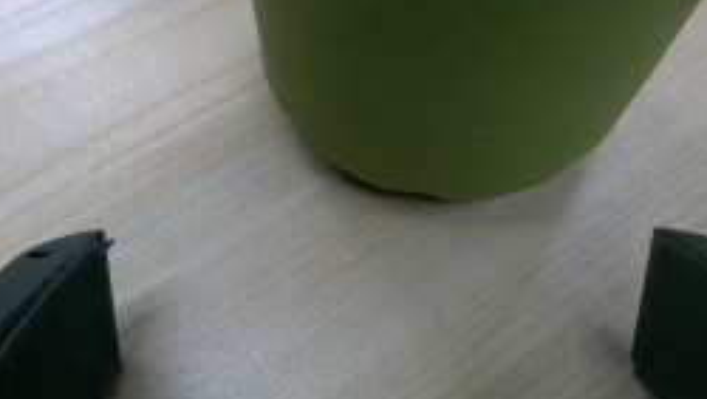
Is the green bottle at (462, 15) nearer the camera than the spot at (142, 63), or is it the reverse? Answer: the green bottle at (462, 15)
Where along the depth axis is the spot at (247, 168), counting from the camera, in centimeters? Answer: 12.0 cm
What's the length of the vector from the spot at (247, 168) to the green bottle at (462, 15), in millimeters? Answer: 59 mm
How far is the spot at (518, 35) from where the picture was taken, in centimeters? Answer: 7.7 cm
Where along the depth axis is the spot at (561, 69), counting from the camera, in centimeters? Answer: 8.3 cm
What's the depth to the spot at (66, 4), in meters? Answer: 0.140 m
